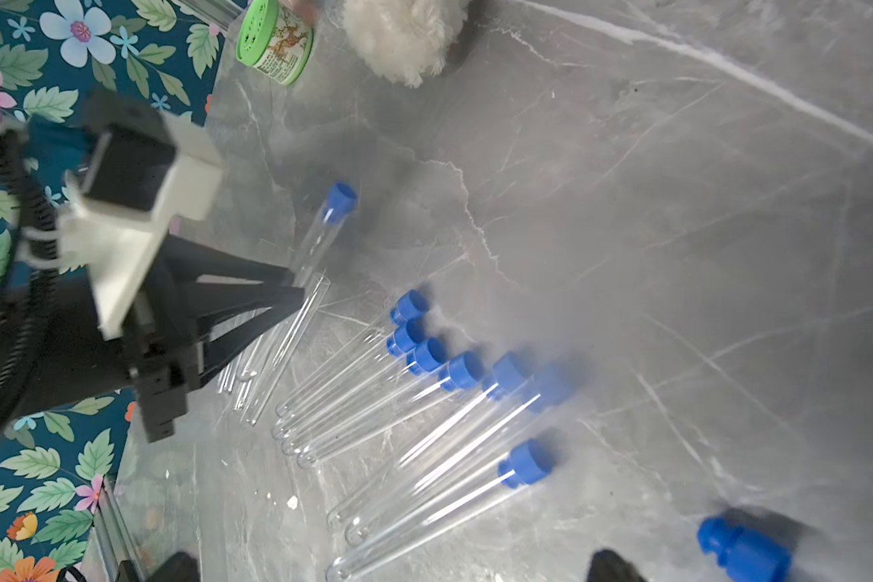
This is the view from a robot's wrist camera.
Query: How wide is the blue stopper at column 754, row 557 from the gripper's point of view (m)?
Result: 0.015 metres.
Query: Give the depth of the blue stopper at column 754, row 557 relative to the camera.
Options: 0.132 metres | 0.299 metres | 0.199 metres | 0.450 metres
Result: 0.132 metres
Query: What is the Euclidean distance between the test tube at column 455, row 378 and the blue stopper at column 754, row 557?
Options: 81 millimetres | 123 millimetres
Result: 123 millimetres
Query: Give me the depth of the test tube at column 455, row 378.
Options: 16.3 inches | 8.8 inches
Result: 8.8 inches
